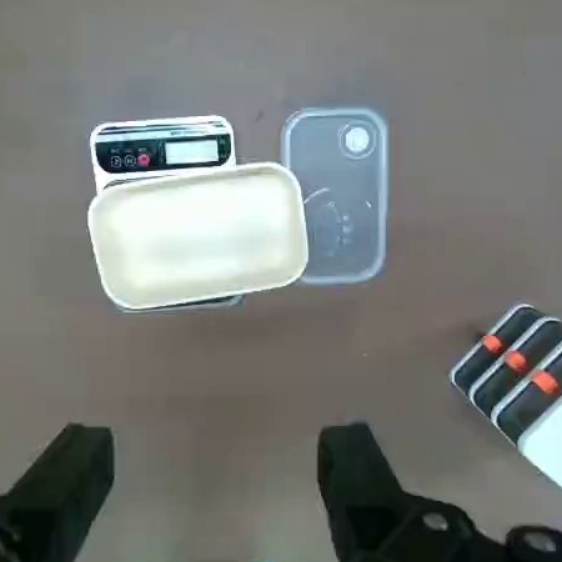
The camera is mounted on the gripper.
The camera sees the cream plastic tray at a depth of 50 centimetres.
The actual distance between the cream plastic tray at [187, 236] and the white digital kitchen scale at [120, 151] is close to 11 centimetres.
